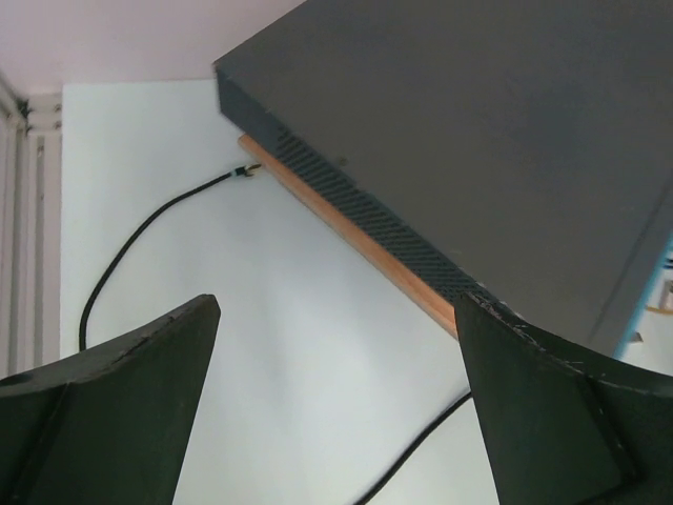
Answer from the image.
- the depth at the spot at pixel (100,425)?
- 7.9 cm
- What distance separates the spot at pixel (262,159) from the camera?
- 57.8 cm
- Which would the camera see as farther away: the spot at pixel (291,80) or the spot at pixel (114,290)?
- the spot at pixel (114,290)
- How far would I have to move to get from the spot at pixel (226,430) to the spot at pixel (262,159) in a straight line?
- 35.3 cm
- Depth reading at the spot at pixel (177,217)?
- 53.5 cm
